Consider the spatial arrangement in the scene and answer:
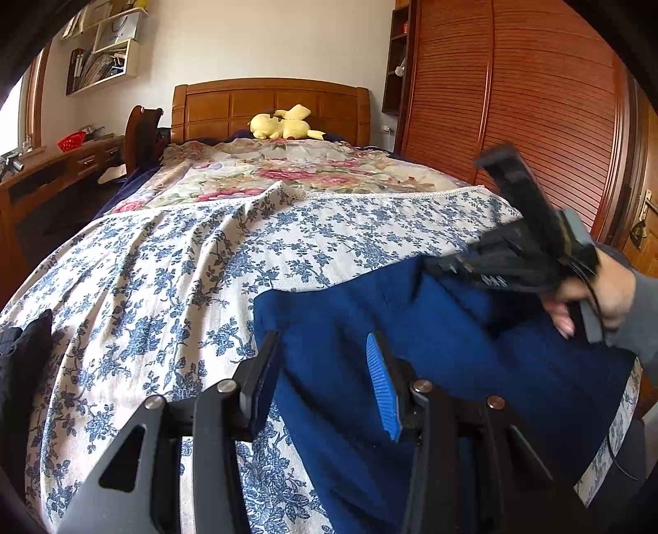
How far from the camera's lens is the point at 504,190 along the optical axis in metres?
0.132

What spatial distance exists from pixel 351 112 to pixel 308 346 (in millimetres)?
1901

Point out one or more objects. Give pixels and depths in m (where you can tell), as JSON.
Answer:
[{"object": "blue-flowered bedsheet", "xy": [185, 267], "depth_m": 0.320}, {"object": "wooden desk", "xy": [62, 173]}, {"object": "yellow plush toy", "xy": [284, 123], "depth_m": 1.370}, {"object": "slatted wardrobe", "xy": [535, 103]}, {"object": "dark blue garment", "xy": [452, 349], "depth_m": 0.201}]

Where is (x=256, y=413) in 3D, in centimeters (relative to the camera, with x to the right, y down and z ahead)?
(-2.2, 4.3, 6.7)

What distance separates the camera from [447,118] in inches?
42.96

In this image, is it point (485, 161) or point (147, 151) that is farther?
point (147, 151)

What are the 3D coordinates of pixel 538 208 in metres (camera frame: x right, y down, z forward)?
(0.143, -0.043, 0.122)

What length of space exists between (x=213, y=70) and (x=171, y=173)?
1088 mm

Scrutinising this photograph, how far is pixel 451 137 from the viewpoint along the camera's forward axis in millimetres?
1102

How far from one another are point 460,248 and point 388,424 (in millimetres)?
483

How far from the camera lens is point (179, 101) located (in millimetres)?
1184

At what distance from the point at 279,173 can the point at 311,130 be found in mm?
734

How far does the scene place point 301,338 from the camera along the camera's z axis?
0.719 feet

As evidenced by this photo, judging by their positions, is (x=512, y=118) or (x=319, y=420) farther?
(x=512, y=118)

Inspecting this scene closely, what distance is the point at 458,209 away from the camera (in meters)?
0.661

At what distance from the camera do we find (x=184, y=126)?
126.9 centimetres

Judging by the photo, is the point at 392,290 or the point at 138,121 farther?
the point at 138,121

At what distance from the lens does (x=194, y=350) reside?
21.7cm
